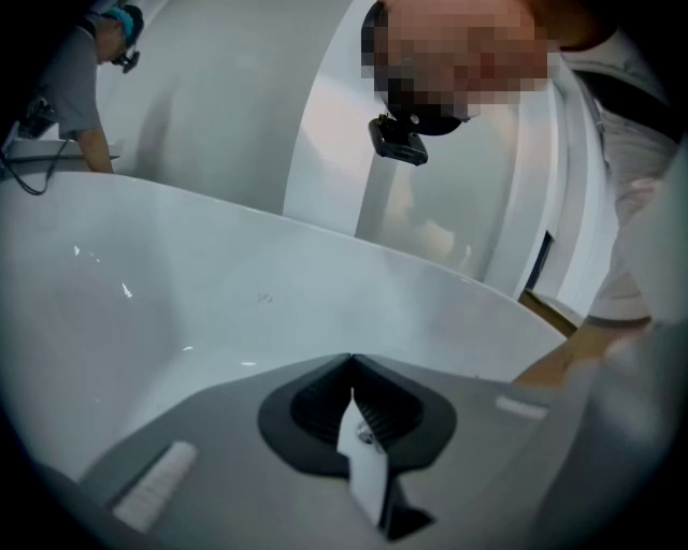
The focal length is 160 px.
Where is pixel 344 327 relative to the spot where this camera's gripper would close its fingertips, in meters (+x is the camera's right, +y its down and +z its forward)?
(-0.015, 0.088, 0.316)

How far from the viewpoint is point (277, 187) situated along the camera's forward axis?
0.479 meters

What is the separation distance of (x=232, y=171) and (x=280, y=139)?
19.4 centimetres

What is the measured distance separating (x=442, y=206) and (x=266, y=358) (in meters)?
0.831

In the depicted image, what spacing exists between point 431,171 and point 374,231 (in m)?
0.336

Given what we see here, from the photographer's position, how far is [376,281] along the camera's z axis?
40.8 centimetres

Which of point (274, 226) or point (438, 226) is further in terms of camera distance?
point (438, 226)

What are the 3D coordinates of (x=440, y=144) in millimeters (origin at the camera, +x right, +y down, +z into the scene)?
(365, -515, 481)

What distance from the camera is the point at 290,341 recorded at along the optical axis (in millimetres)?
407

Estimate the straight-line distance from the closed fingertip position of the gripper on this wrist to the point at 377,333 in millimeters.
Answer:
356

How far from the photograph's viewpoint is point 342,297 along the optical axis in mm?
409

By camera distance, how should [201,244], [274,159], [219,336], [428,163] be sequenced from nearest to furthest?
[201,244] < [219,336] < [274,159] < [428,163]

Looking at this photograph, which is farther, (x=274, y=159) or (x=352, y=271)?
(x=274, y=159)

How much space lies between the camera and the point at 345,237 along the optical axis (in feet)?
1.231

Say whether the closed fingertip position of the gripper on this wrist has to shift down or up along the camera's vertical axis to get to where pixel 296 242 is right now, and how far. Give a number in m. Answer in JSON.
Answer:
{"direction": "up", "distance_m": 0.130}

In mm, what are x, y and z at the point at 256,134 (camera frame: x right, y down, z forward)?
(-300, -465, 392)

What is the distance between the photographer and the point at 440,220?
24.23 inches

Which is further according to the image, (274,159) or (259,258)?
(274,159)

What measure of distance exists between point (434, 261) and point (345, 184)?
54.5 centimetres

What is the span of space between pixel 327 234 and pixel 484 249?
0.853m

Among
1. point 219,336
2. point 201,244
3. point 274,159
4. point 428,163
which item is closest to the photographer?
point 201,244

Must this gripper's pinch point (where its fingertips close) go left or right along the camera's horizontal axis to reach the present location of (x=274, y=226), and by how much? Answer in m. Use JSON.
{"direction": "left", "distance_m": 0.174}

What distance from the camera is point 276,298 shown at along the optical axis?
1.261ft

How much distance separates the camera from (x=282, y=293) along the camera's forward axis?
0.384 metres

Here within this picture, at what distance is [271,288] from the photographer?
0.377 meters

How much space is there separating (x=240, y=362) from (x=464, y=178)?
1.052 meters

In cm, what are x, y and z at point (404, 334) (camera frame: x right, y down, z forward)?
(16.7, 17.4, 44.0)
